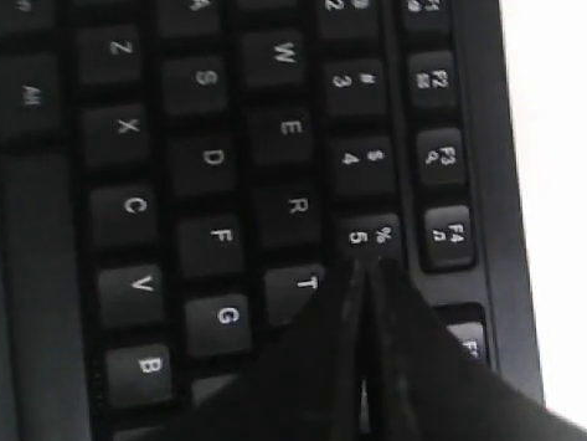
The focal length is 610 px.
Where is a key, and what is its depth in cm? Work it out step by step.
Position in the image: (130, 293)
Opposite edges: (99, 300), (162, 293)
Size in pixels = sqrt((162 - 99)^2 + (300 - 293)^2) = 63 px
True size: about 1.4 cm
Depth = focal length * true size / size in pixels = 610 * 1.4 / 63 = 13.6 cm
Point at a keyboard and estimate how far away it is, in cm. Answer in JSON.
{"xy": [232, 90], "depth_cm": 14.7}
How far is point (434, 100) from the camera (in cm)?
14.8
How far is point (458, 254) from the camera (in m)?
0.15
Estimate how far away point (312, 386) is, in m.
0.07
